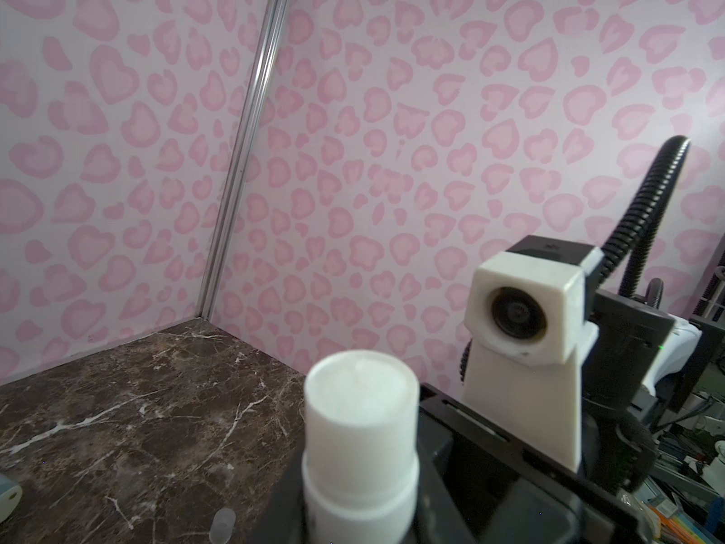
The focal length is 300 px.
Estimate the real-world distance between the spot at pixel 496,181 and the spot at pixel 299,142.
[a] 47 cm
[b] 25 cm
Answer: [a] 47 cm
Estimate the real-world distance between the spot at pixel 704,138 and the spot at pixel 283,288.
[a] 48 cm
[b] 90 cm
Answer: [b] 90 cm
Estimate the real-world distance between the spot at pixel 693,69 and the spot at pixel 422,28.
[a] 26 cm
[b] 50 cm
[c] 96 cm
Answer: [b] 50 cm
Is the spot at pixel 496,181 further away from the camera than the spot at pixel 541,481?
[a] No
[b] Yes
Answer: [b] Yes
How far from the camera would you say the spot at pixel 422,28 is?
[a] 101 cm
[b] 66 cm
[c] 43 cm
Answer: [b] 66 cm
